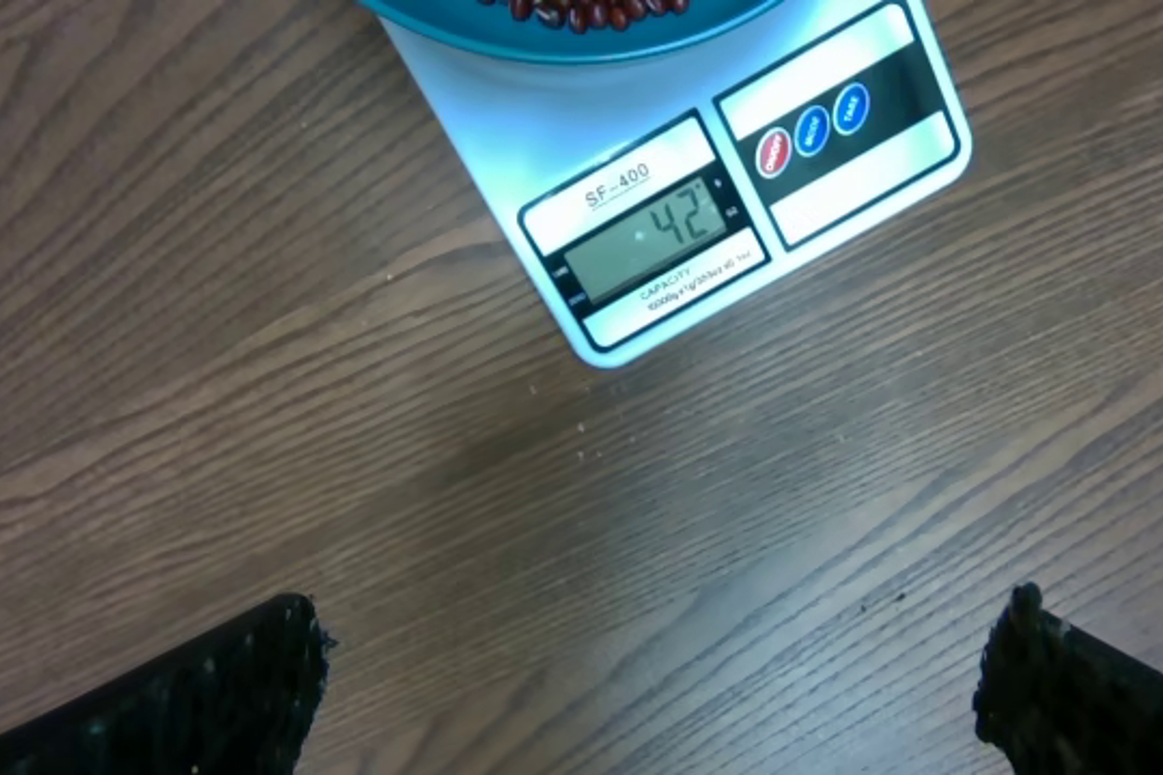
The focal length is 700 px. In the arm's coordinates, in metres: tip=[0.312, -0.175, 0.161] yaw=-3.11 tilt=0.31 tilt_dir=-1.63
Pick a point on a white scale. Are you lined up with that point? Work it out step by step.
White scale: at (679, 171)
Going straight down, the gripper lands at: (652, 413)
Gap right in the image ≈ 0.008 m
Gap up in the image ≈ 0.085 m
Image right, in the arm's axes = (cos(yaw), sin(yaw)) = (cos(-3.11), sin(-3.11)) = (-1.000, -0.032)
Image up, in the arm's axes = (-sin(yaw), cos(yaw)) = (0.032, -1.000)
Move = gap right × image right + gap up × image up = 0.008 × (-1.000, -0.032) + 0.085 × (0.032, -1.000) = (-0.005, -0.085) m
New position = tip + move = (0.312, -0.175) + (-0.005, -0.085) = (0.307, -0.260) m
Distance to move = √((-0.005)² + (-0.085)²) = 0.085 m
Lined up (within 0.02 m)? 0.085 ≥ 0.02, so no
